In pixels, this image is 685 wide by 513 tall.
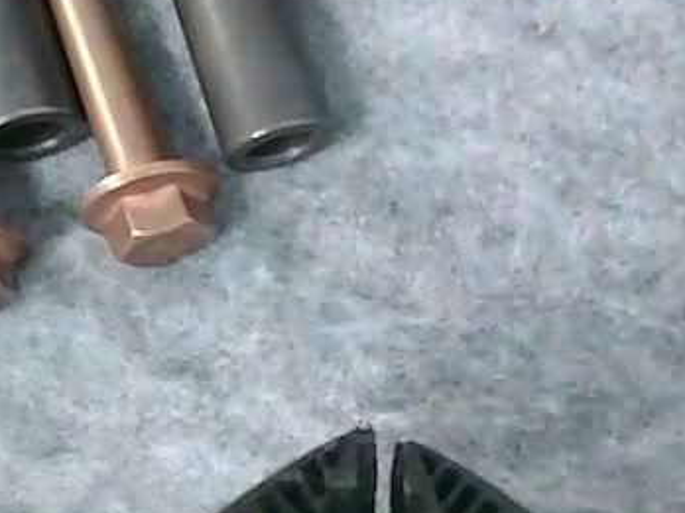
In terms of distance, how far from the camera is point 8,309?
15.4 centimetres

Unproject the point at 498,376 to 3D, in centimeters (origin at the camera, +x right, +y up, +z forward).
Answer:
(2.5, -1.9, 14.1)

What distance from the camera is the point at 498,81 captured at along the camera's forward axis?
14.9 cm

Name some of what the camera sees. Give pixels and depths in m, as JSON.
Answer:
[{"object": "bolt", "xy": [103, 56], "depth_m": 0.148}]

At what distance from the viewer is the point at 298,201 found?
0.494 feet

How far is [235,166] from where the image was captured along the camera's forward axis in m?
0.148

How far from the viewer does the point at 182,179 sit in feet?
0.451

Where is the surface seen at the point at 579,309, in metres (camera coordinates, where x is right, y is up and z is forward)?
(0.038, -0.009, 0.141)

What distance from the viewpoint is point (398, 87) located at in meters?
0.151

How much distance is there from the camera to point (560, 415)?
13.9 centimetres

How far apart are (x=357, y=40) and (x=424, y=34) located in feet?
0.037

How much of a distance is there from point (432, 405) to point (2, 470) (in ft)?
0.232

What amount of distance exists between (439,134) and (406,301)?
0.029m

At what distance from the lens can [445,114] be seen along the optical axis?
14.9 cm
